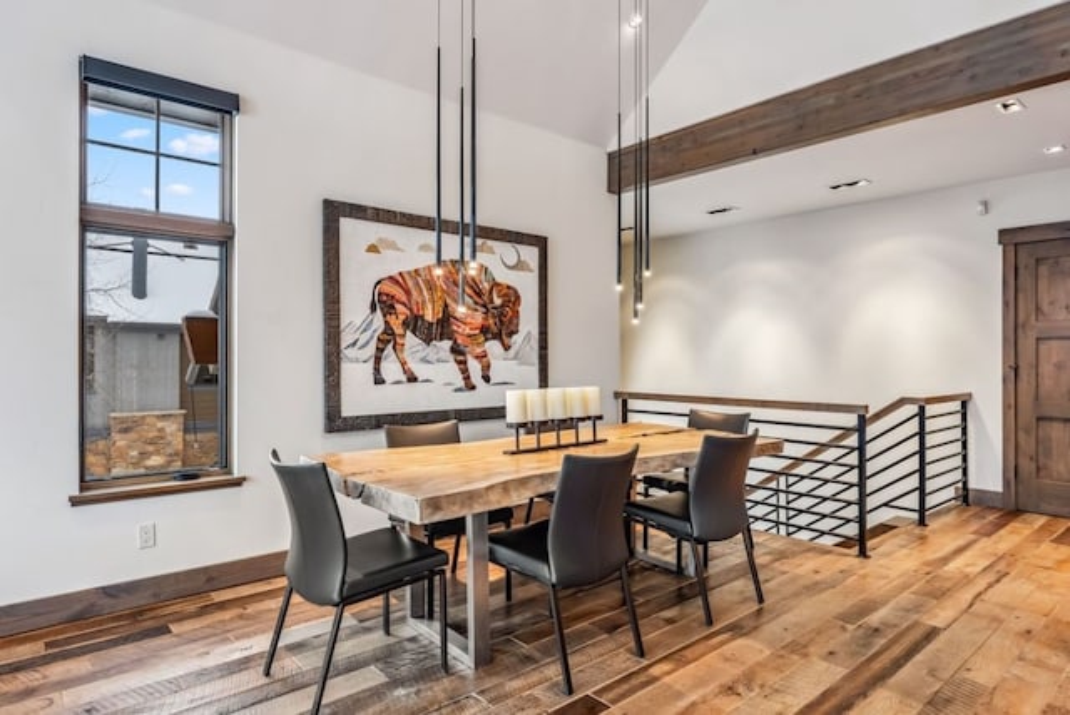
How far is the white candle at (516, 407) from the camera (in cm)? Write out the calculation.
Endpoints: (515, 389), (517, 425)
True span ≈ 16.6 cm
Span in the image = sqrt((517 - 515)^2 + (425 - 389)^2) = 36 px
Focal length ≈ 640 px
Depth = focal length * true span / span in the image = 640 * 16.6 / 36 = 295.1 cm
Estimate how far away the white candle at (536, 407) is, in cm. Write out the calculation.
Endpoints: (536, 388), (538, 422)
True span ≈ 16.0 cm
Span in the image = sqrt((538 - 536)^2 + (422 - 388)^2) = 34 px
Depth = focal length * true span / span in the image = 640 * 16.0 / 34 = 301.2 cm
